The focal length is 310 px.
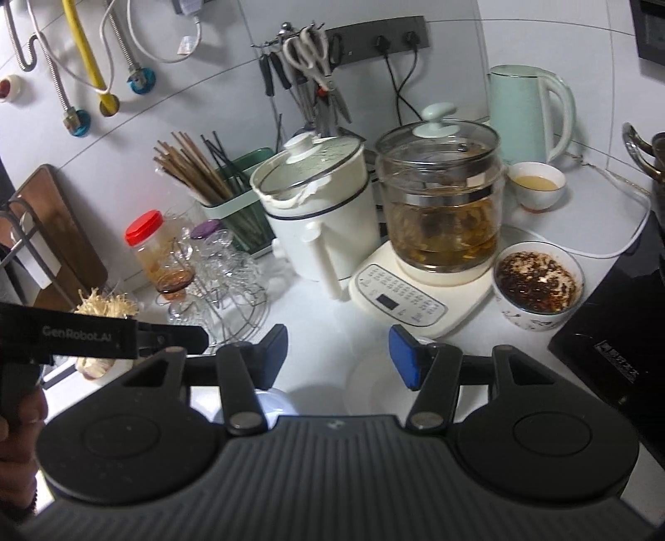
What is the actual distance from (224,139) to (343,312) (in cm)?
41.1

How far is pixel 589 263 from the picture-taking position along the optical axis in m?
0.360

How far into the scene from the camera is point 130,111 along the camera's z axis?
448 mm

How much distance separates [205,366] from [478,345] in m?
0.337

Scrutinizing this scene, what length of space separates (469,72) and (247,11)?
596 millimetres

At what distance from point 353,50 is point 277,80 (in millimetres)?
192

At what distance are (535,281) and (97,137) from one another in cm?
79.1

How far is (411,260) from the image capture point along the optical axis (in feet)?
1.254

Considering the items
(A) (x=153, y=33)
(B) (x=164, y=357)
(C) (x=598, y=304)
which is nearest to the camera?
(B) (x=164, y=357)

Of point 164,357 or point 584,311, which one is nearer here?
point 164,357

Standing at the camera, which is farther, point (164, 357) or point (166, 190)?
point (166, 190)

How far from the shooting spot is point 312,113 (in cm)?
51.4

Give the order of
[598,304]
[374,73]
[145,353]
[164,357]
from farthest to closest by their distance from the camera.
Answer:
1. [374,73]
2. [598,304]
3. [145,353]
4. [164,357]

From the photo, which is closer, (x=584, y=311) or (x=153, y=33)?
(x=584, y=311)

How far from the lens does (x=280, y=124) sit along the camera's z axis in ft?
1.751

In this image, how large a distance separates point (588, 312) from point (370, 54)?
63.8 centimetres

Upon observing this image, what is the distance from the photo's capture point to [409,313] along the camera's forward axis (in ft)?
1.178

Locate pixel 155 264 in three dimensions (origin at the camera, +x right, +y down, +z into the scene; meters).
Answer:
(-0.357, 0.016, 0.533)

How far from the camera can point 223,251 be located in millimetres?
427

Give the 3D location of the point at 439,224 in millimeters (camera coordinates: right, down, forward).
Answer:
(112, -35, 324)

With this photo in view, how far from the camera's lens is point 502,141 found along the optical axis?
53.8 cm

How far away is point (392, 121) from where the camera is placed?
0.682 m

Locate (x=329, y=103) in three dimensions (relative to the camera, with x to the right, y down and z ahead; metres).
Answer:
(-0.013, -0.273, 0.507)
